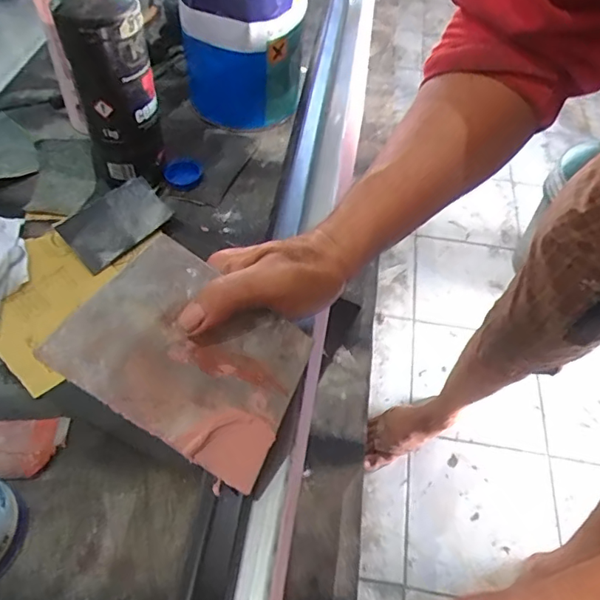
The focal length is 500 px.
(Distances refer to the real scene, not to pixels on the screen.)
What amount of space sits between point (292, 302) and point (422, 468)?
879 millimetres

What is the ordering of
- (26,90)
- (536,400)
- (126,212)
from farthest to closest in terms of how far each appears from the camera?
(536,400) → (26,90) → (126,212)

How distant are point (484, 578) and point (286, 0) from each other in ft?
3.349

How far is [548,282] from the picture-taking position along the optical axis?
622 mm

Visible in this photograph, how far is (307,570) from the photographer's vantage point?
401 mm

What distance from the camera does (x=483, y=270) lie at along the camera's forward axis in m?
1.448

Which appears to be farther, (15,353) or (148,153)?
(148,153)

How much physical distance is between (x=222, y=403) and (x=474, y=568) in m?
0.891

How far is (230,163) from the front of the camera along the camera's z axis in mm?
668

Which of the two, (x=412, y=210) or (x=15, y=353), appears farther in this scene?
(x=15, y=353)

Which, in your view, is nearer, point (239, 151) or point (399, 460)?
point (239, 151)

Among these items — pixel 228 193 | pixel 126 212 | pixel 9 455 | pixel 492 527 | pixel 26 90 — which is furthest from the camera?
pixel 492 527

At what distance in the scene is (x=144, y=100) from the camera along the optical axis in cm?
56.6

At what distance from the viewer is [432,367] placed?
3.969 feet

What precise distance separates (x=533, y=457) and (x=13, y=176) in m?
1.112

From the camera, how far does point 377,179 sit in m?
0.340

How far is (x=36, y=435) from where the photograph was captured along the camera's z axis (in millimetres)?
446

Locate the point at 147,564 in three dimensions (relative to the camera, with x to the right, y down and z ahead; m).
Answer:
(-0.120, 0.207, 0.396)

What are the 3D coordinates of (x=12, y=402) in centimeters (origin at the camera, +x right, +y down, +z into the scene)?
(-27.0, 9.6, 47.3)

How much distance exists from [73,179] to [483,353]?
2.075ft

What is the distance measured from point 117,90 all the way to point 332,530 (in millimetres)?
480

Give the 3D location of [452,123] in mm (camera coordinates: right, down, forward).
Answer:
(104, -120, 343)

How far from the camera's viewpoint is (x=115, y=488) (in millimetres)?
426
